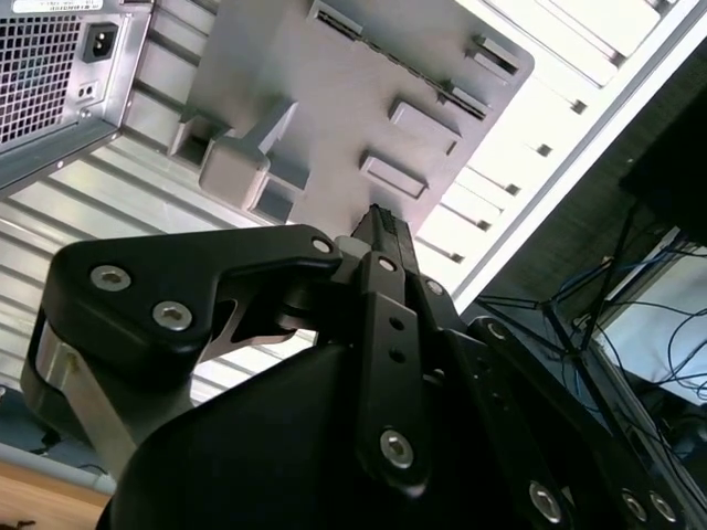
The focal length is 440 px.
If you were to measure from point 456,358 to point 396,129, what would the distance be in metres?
0.278

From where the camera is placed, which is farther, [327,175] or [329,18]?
[327,175]

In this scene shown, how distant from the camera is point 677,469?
1057mm

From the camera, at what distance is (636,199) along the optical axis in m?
1.237

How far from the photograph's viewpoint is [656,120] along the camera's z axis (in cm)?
112.2

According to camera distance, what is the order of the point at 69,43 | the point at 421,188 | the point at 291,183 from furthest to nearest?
the point at 421,188 > the point at 291,183 > the point at 69,43

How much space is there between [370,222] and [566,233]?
1315 millimetres

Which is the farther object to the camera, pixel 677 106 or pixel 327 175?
pixel 677 106

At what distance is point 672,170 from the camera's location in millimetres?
1085

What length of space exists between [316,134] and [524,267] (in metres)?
1.174

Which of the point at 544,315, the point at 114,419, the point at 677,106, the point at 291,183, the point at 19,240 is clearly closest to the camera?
the point at 114,419

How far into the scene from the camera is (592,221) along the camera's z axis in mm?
1280

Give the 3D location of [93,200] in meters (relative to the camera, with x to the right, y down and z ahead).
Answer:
(-0.233, -0.055, 0.391)

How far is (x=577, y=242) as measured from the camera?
1.317 meters

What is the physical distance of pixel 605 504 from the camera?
0.080 m

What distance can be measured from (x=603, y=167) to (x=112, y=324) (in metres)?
1.366

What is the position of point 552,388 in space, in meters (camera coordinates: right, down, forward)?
(0.049, 0.031, 0.106)

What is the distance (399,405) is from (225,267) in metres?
0.046

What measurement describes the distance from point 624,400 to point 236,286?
1.395 m

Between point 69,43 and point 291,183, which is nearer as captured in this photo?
point 69,43

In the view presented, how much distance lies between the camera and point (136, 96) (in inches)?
13.54

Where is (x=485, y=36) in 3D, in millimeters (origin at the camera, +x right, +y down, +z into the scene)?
(90, -151, 293)

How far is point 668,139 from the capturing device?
111.7 centimetres
